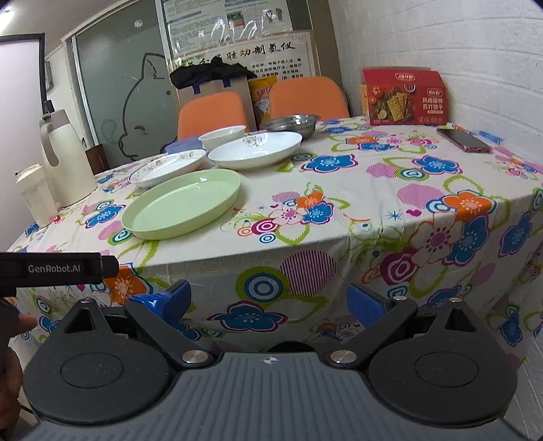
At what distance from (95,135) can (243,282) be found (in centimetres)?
201.8

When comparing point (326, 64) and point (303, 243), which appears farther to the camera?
point (326, 64)

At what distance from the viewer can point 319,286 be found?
251mm

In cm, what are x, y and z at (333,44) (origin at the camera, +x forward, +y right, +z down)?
(127.6, 38.2, -111.2)

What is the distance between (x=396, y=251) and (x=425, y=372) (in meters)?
0.21

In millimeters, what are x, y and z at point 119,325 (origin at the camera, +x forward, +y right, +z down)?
(75, -56, 38)

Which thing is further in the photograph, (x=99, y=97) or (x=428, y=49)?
(x=99, y=97)

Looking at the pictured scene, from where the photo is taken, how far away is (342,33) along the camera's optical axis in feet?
3.65

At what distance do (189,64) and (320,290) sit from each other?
1634 mm

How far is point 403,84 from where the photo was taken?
50.6 cm

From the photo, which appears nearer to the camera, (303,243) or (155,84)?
(303,243)

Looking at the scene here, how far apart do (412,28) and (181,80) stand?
1218mm

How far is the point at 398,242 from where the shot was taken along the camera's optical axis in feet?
0.75

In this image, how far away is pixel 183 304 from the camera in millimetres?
117

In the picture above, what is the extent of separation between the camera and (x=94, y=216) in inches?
15.60

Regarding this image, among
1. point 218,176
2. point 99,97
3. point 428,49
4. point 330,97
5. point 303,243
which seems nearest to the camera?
point 303,243

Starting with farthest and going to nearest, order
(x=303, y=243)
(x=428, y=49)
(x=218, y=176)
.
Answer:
(x=428, y=49) > (x=218, y=176) > (x=303, y=243)

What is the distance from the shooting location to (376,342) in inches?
2.41

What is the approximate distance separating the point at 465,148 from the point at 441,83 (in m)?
0.27

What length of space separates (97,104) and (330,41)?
1710mm

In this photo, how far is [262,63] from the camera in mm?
1354

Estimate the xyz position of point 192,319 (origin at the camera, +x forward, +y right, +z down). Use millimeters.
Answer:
(281, -96, 119)

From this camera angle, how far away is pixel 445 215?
8.60 inches
